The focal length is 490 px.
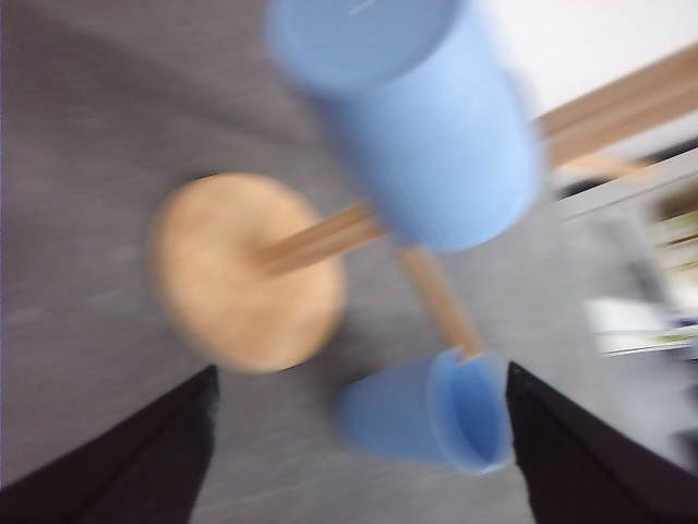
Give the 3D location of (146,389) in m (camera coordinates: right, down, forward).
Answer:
(-0.129, 0.076, 0.297)

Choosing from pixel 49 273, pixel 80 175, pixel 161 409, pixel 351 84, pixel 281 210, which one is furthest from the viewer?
pixel 281 210

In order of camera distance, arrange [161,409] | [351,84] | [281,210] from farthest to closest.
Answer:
[281,210], [351,84], [161,409]

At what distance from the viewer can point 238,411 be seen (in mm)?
334

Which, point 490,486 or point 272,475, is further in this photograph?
point 490,486

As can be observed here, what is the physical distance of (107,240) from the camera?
307 millimetres

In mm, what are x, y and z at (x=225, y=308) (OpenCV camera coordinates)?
(-94, 32, 338)

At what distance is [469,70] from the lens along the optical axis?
0.143 m

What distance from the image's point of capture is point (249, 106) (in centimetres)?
43.0

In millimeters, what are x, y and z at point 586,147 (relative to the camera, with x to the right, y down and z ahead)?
(93, -47, 207)

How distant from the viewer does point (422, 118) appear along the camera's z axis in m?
0.147

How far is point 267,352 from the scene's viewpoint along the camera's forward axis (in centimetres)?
35.3

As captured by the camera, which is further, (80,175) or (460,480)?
(460,480)

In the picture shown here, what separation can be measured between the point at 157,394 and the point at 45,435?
6.1 cm

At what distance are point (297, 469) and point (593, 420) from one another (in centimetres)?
29.6

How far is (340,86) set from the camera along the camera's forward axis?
13.9cm

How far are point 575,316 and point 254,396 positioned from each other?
25.34 inches

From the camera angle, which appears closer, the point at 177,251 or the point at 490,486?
the point at 177,251

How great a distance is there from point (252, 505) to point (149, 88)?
29.7cm

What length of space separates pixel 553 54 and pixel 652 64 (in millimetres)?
845

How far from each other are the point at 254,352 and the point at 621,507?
0.962 feet

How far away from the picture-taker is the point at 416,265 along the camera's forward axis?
283 mm

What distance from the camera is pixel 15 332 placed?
0.258 meters
